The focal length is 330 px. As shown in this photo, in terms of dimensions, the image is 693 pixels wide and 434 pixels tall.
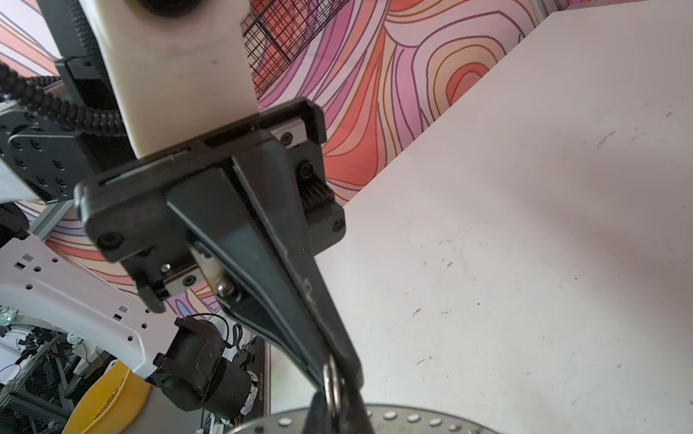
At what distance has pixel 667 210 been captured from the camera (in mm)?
281

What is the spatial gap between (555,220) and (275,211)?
0.328 meters

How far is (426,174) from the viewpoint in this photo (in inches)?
21.47

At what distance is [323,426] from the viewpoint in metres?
0.076

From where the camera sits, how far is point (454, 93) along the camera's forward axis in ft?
2.238

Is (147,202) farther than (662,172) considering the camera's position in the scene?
No

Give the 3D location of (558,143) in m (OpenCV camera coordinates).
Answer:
(0.249, -0.081, 0.402)

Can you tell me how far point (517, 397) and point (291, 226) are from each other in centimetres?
25.2

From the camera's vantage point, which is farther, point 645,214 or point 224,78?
point 645,214

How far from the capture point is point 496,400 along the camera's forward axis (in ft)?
0.886

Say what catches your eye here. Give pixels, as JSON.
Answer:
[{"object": "keyring", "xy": [419, 422]}]

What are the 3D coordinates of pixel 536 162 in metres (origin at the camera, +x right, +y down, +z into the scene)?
(0.225, -0.060, 0.405)

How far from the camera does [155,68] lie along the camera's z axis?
9.8cm

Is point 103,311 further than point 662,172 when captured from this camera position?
Yes

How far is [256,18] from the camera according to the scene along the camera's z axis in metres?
0.526

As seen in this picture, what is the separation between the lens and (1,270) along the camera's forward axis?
313 millimetres

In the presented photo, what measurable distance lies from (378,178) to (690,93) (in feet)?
1.368

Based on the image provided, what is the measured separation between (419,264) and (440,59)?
0.417m
